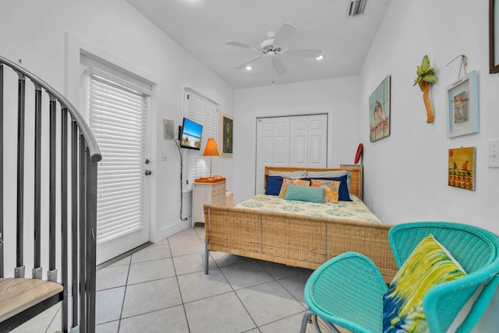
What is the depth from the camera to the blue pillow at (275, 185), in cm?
353.3
